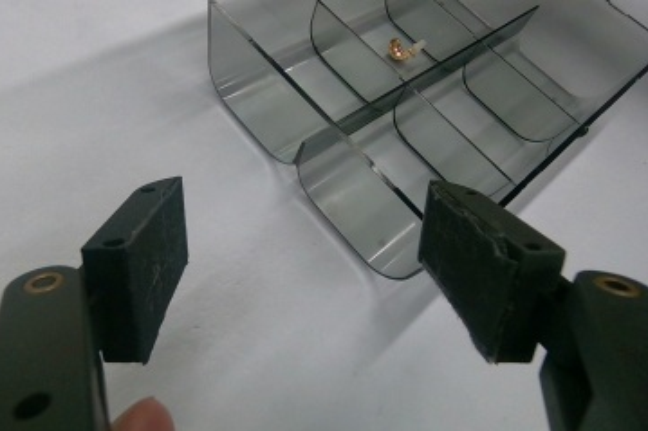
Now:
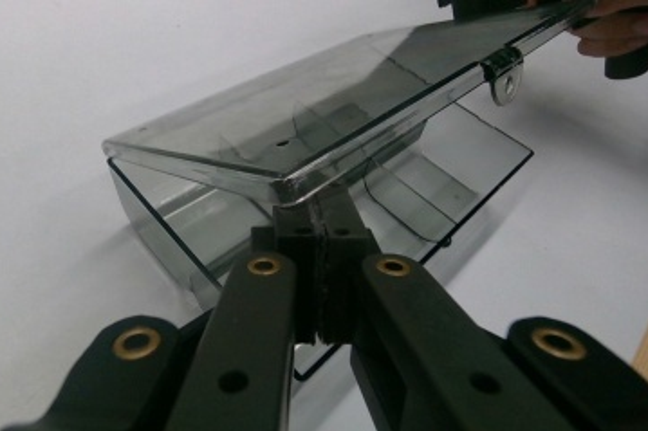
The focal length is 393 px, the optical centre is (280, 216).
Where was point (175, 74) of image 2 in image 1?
out of view
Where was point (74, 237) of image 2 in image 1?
[150, 97]
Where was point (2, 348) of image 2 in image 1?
[86, 206]
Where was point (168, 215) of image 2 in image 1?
[253, 84]
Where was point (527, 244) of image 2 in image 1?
[623, 157]
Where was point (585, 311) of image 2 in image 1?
out of view
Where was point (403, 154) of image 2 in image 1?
[501, 47]
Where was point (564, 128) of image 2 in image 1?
out of view
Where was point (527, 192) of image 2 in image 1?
[624, 104]
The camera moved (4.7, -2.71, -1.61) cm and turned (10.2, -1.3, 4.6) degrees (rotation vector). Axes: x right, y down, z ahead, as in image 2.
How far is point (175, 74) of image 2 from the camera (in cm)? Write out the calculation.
In image 1: out of view, so can't triangulate
Estimated depth ≈ 28.5 cm
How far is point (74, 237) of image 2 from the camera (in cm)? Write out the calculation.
In image 1: (150, 97)
Lens distortion: small
Without the rotation = (150, 97) rotated by (-10.2, 1.3, -4.6) degrees = (158, 181)
Disparity in x = 158 − 74 = 84 px
Pixels from centre = 158 − 280 = -122 px
Depth = (focal length × move right − pixels from centre × move ahead) / disparity = (393 × 4.7 − (-122) × (-1.61)) / 84 = (1847.1 − 196.42) / 84 = 1650.68 / 84 = 19.7 cm
